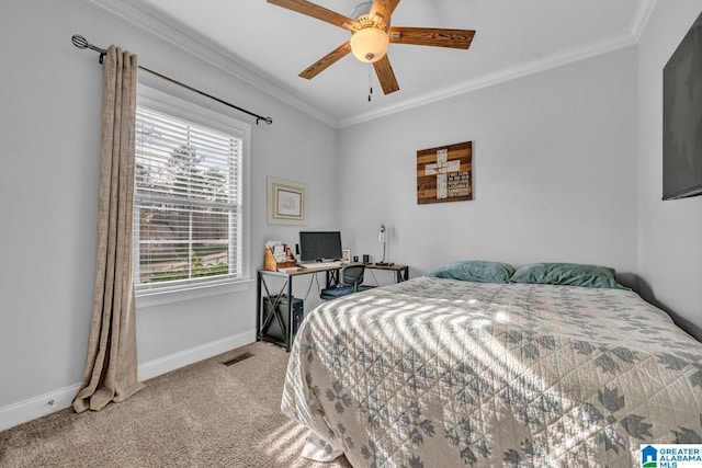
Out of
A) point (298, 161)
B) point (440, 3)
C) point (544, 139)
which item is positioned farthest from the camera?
point (298, 161)

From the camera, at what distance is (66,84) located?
6.33ft

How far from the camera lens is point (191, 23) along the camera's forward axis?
2369 millimetres

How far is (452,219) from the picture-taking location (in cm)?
337

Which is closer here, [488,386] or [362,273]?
[488,386]

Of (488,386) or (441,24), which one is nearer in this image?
(488,386)

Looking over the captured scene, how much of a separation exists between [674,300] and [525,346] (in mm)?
1409

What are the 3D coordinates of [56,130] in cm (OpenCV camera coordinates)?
(-186, -65, 189)

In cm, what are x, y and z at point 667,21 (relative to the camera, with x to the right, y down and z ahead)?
(199, -134, 188)

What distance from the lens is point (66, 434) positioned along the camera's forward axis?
1659 mm

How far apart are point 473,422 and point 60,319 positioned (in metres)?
2.44

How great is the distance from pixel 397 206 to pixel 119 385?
3.10m

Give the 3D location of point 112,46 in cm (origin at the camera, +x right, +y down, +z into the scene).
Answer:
(-164, -129, 205)

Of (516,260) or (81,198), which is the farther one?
(516,260)

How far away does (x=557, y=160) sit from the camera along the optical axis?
2.80 metres

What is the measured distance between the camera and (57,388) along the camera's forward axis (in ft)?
6.21

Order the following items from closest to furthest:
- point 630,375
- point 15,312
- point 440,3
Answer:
1. point 630,375
2. point 15,312
3. point 440,3

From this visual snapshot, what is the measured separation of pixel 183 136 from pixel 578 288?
11.3 feet

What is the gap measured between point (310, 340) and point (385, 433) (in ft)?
1.81

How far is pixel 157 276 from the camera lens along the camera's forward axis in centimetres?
243

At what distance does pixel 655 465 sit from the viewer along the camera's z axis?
0.83 m

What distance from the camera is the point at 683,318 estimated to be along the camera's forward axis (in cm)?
161

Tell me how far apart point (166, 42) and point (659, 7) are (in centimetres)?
362
